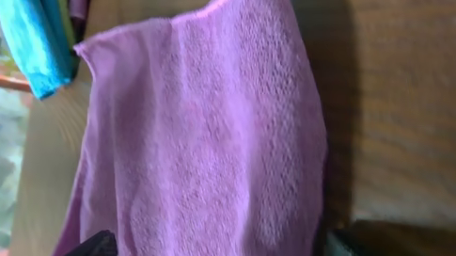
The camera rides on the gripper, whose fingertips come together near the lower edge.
How far are the gripper fingertips from the blue cloth @ x=31, y=25 in centimeters? Leave out the unit. -> 40.7
